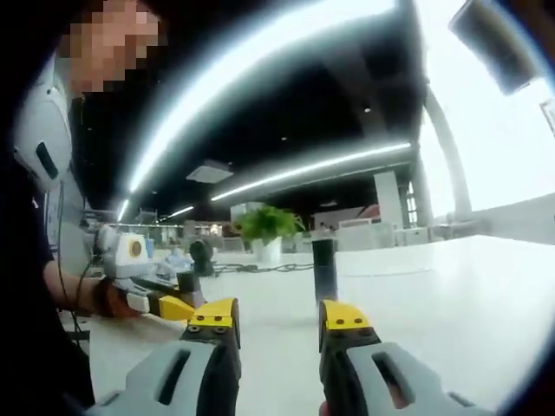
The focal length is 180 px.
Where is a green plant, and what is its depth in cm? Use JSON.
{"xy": [269, 223], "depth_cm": 95.2}
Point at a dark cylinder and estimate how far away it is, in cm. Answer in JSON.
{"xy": [323, 247], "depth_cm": 23.6}
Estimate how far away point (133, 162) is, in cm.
282.0
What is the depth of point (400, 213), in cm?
429.3
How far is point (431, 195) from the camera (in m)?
2.922
